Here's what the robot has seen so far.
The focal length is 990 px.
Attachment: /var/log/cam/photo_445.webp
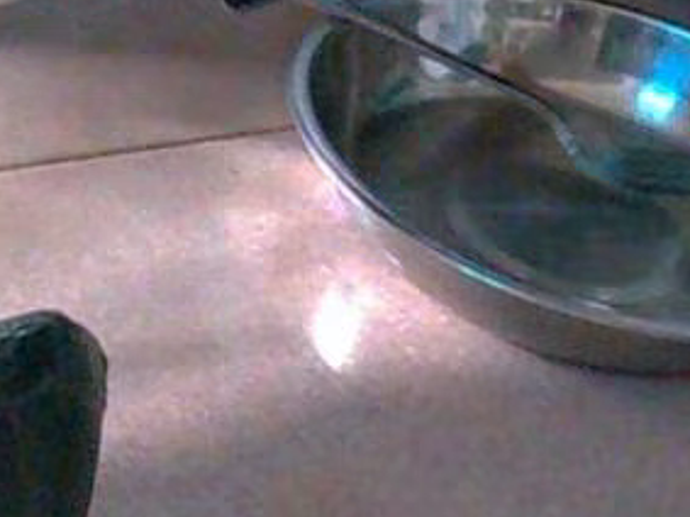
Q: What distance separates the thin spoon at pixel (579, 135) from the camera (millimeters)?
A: 299
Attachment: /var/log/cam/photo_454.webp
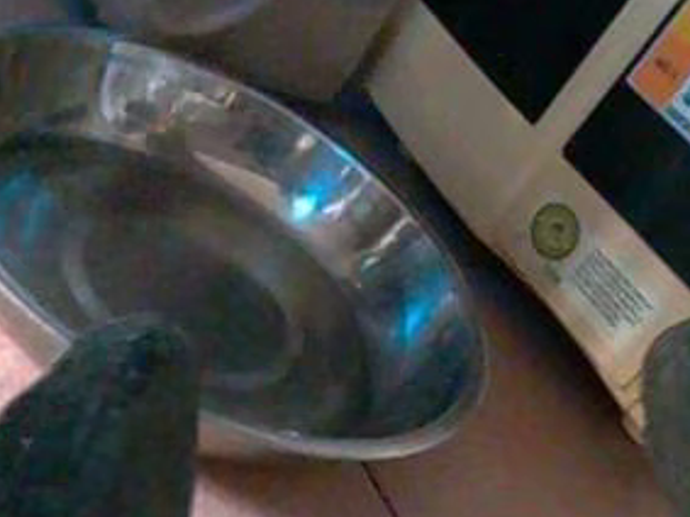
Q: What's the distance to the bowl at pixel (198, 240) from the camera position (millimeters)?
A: 297
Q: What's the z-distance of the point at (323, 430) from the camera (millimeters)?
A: 257
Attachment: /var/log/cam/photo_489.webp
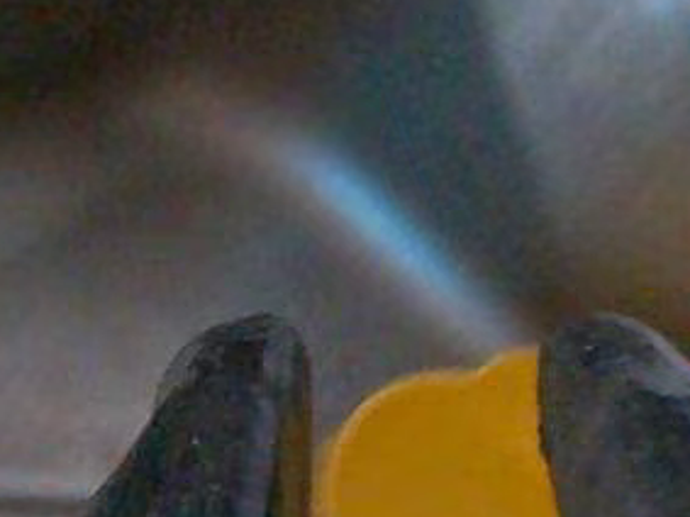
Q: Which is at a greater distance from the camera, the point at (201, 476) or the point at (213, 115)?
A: point at (213, 115)
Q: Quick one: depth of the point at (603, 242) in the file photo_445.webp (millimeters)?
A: 264
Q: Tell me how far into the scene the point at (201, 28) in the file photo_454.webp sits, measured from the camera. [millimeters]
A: 350
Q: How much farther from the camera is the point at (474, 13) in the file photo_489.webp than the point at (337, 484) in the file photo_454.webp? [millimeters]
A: 41
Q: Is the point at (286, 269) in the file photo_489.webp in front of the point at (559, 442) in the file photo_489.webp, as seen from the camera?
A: Nope
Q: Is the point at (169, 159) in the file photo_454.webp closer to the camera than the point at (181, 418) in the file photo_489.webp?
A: Nope
